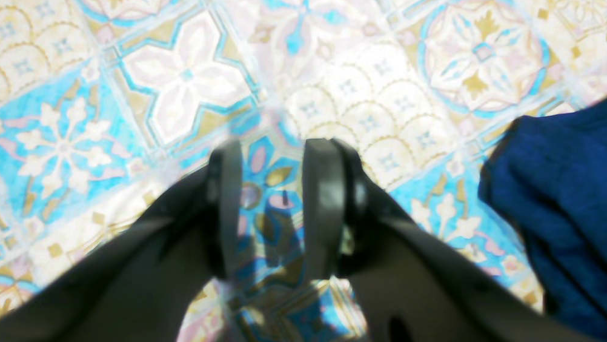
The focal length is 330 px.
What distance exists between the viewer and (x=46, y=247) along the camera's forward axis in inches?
7.67

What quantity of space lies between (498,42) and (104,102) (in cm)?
26.4

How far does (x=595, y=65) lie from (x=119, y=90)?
317 millimetres

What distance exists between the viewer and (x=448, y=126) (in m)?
0.22

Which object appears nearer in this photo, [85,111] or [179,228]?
[179,228]

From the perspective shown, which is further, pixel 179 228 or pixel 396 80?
pixel 396 80

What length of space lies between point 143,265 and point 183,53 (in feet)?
0.61

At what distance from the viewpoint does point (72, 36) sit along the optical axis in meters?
0.21

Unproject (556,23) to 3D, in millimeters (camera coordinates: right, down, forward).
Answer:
(170, -99, 233)

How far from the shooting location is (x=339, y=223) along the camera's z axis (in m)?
0.09

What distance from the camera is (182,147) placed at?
0.21 m

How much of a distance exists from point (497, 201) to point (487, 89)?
74 mm

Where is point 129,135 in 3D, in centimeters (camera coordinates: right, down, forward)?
(-11.3, -2.3, 20.8)

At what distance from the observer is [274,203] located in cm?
20.7

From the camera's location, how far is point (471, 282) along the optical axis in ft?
0.20

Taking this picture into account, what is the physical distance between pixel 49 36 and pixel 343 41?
0.649ft

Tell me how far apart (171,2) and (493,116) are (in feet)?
0.75

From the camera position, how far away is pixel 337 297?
0.20 metres

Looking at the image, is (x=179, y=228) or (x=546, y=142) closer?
(x=179, y=228)

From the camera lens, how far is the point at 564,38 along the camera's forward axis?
232 mm

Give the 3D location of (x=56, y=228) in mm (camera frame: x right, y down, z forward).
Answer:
(-156, 36, 197)
